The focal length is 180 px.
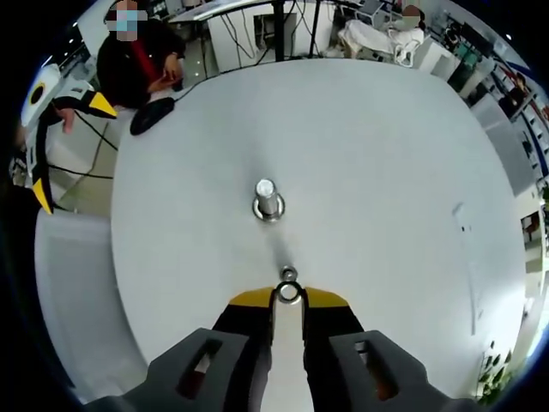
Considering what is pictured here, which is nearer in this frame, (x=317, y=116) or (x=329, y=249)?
(x=329, y=249)

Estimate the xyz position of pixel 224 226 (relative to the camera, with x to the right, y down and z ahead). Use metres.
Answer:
(-0.068, 0.019, 0.210)

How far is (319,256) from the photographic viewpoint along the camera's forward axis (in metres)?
0.200

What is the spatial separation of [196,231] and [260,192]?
0.366 feet

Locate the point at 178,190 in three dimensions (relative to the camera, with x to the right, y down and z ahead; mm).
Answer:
(-142, -26, 224)

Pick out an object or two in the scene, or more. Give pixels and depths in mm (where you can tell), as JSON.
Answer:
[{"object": "small bolt", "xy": [288, 275], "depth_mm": 190}, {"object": "large bolt", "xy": [268, 198], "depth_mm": 154}, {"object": "small washer", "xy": [288, 293]}, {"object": "person", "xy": [136, 61]}]

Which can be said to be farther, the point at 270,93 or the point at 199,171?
the point at 270,93

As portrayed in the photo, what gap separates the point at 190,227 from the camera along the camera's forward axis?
20.9cm

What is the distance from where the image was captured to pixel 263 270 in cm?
19.5

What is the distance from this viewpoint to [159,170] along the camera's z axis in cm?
23.5

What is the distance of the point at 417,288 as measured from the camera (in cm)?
18.3

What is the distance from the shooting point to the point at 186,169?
0.766 feet

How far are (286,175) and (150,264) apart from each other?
0.222 m

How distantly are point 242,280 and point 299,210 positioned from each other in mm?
105

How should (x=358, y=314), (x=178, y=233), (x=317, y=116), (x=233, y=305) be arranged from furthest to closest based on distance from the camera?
1. (x=317, y=116)
2. (x=178, y=233)
3. (x=358, y=314)
4. (x=233, y=305)

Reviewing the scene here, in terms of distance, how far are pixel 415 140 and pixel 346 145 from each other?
0.162m

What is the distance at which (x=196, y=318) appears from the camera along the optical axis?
0.576ft

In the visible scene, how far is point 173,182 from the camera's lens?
22.8 cm
